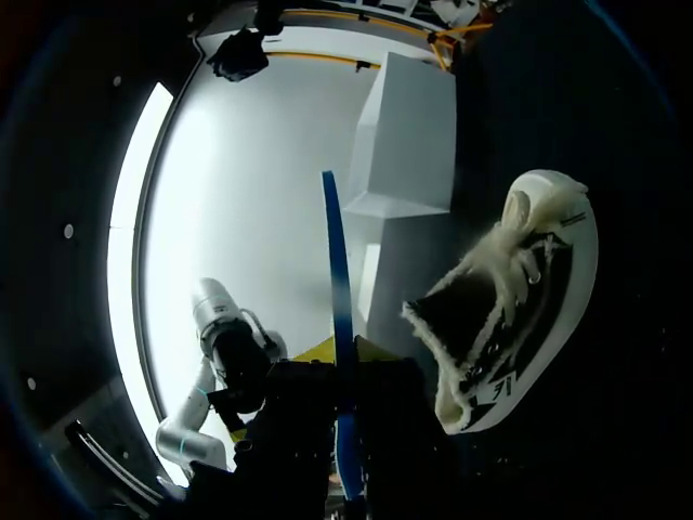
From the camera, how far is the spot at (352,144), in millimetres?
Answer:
1502
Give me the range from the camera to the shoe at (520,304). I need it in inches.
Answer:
4.5
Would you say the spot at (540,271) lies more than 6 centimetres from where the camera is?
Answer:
yes
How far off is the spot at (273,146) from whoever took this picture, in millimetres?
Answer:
1443
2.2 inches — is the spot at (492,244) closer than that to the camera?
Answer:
no
